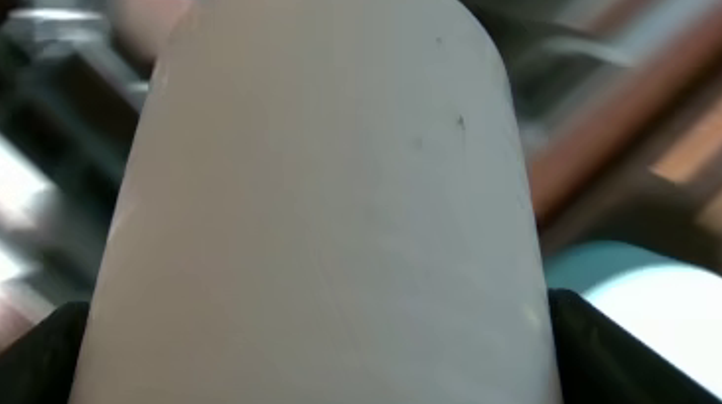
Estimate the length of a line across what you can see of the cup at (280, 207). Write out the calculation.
Physical span ≈ 5.7 cm
Edge pixels: (117, 207), (531, 207)
Apparent span = 531 − 117 = 414 px
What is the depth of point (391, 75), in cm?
8.7
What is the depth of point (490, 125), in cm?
9.3
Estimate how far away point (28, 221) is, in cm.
18.2
